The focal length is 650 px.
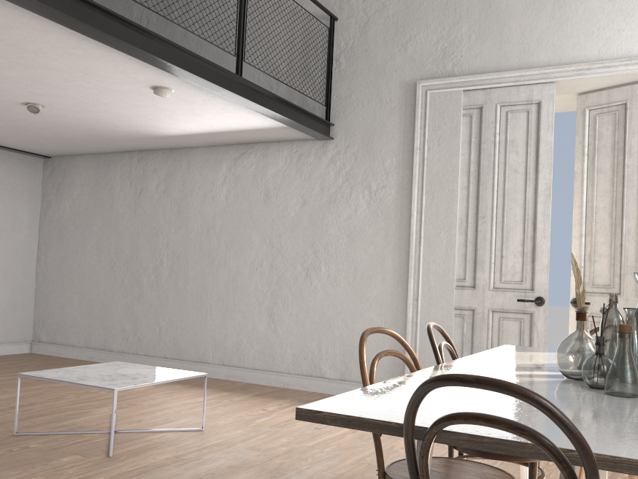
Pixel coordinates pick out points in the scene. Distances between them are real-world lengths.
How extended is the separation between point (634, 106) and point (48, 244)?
6731mm

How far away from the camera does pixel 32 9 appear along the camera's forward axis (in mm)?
3525

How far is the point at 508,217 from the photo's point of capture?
5502 mm

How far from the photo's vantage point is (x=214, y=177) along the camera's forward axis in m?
7.00

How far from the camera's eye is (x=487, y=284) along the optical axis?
5.52m

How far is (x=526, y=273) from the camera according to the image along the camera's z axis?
539cm

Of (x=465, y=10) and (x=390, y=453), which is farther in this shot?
(x=465, y=10)

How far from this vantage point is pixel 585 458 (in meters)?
1.11

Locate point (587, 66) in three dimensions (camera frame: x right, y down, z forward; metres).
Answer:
(2.17, -1.40, 5.22)

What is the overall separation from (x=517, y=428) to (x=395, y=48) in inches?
211

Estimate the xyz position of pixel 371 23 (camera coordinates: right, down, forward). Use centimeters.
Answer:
(51, -207, 623)

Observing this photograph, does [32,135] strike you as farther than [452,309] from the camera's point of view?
Yes

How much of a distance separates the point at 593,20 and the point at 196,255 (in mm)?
4429

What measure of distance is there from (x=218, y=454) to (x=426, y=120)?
347 centimetres

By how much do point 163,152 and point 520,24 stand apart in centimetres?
401

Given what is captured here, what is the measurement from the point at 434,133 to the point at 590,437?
4.74 meters

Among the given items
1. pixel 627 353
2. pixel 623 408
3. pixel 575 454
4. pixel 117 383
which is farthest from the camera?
pixel 117 383

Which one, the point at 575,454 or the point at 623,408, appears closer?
the point at 575,454

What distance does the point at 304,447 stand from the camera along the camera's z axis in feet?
13.5

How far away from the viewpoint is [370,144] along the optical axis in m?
6.14

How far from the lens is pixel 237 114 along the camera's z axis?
18.3ft

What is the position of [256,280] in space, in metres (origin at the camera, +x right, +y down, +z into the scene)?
(-0.64, 0.42, 6.64)

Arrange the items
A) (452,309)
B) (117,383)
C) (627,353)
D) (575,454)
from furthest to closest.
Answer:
(452,309) → (117,383) → (627,353) → (575,454)
